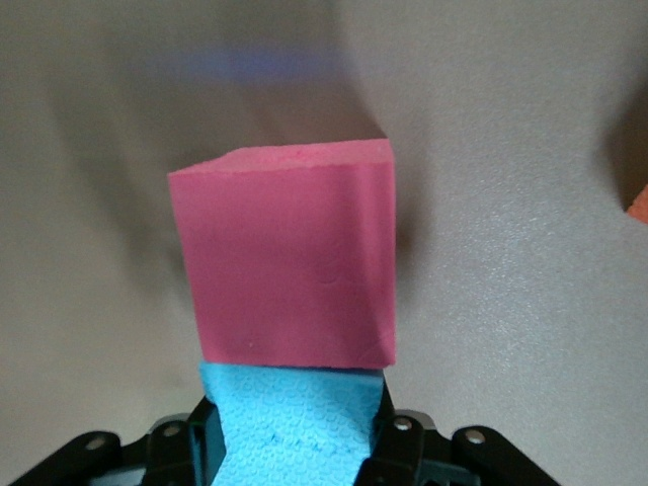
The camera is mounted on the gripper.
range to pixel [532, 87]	136 mm.
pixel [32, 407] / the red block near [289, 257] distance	223 mm.
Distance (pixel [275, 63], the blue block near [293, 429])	129 mm.
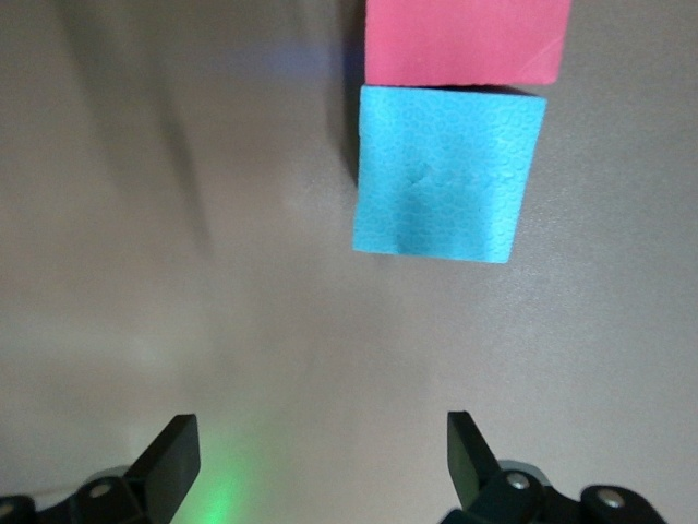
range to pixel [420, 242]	156 mm.
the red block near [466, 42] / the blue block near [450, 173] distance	40 mm.
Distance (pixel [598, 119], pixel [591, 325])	110 mm.
